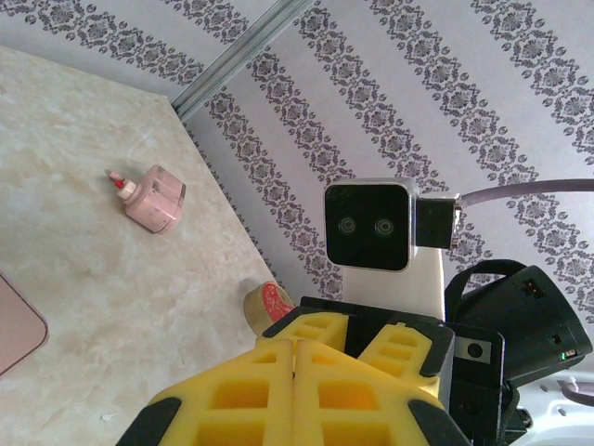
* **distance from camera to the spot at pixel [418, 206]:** 6.4 in
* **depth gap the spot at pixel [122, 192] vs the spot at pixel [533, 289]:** 10.7 in
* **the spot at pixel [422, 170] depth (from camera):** 27.4 in
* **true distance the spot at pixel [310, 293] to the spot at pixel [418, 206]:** 26.0 in
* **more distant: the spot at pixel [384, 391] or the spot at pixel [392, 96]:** the spot at pixel [392, 96]
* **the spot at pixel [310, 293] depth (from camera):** 31.6 in
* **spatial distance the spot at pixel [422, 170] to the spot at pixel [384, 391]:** 27.0 in
